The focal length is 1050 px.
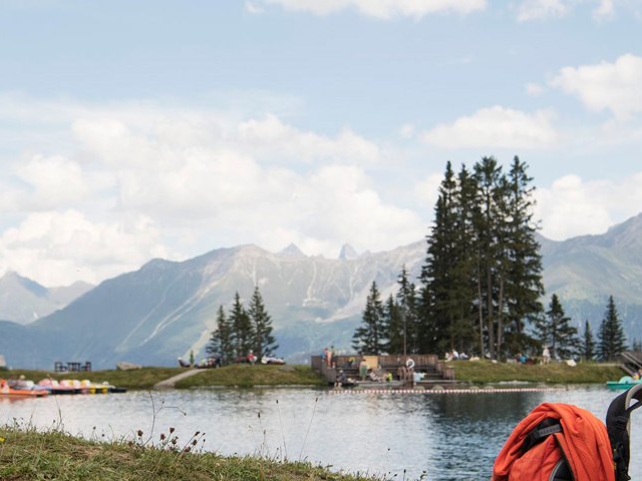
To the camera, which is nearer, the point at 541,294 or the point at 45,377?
the point at 45,377

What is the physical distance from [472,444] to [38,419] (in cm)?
1235

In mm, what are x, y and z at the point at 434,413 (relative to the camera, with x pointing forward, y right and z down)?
(32510, 3498, 5324)

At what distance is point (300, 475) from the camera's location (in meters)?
8.12

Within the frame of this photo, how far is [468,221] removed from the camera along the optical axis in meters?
77.8

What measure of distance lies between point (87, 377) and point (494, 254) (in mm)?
30291

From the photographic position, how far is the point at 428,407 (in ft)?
118

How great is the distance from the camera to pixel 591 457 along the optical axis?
5.12m

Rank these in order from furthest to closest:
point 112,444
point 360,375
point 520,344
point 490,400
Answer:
point 520,344, point 360,375, point 490,400, point 112,444

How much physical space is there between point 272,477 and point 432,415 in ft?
80.1

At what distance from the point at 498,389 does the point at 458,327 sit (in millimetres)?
24015

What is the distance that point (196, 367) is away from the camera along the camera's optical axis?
2948 inches

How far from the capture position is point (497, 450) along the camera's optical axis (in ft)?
68.1

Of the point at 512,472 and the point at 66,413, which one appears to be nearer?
the point at 512,472

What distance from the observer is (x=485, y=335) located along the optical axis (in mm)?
79958

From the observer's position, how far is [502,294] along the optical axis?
7616 centimetres

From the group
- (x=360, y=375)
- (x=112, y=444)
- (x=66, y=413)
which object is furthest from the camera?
(x=360, y=375)

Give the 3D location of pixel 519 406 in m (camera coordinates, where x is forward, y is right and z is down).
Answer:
(35.11, 6.56, 5.50)

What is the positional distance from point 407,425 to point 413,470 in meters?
10.7

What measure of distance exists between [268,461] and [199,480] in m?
1.30

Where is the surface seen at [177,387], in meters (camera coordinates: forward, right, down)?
(57.83, -7.94, 8.11)

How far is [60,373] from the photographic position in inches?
2710

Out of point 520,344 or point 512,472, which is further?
point 520,344
